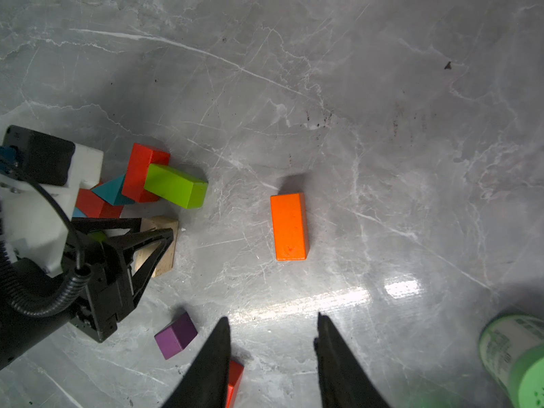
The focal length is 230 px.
(1) Looking at this photo, what's the depth of the spot at (8, 224) (mm)? Reply in plain English.
Solution: 141 millimeters or so.
(2) depth from camera for the spot at (495, 211)
(in mm) Reply in plain English.
Solution: I'd say 207 millimeters.
(3) How far does the spot at (224, 126) lie from the point of view of this shot (mm)? Reply in plain English.
Solution: Depth: 263 millimeters.
(4) What's the depth to the spot at (230, 222) (mm)? Reply in plain English.
Solution: I'd estimate 267 millimeters.
(5) Camera-to-spot at (62, 362) range (mm)? Reply in plain English.
Solution: About 346 millimeters.
(6) Work out which of the spot at (134, 58) and the spot at (432, 343) is closer to the camera. Reply in plain English.
Solution: The spot at (432, 343) is closer to the camera.
